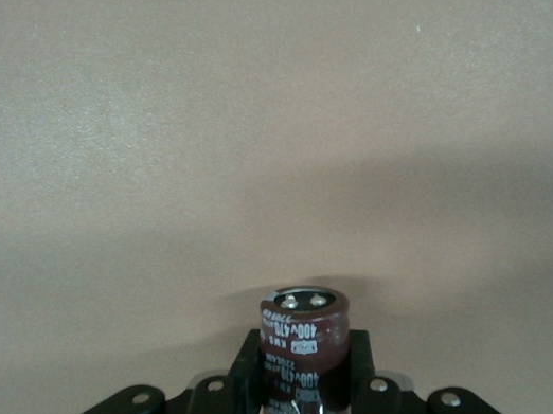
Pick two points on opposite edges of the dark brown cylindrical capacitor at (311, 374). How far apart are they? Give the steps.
True size ~ 2.7 cm
Opposite edges: (265, 374), (348, 374)
Size in the image = 348 - 265 = 83 px
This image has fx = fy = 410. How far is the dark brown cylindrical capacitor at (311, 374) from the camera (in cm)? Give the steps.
Distance = focal length * true size / size in the image = 410 * 2.7 / 83 = 13.3 cm
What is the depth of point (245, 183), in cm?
16.4
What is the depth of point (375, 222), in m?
0.17
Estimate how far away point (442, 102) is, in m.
0.16
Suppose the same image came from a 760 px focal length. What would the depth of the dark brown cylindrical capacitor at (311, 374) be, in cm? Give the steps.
Distance = focal length * true size / size in the image = 760 * 2.7 / 83 = 24.7 cm
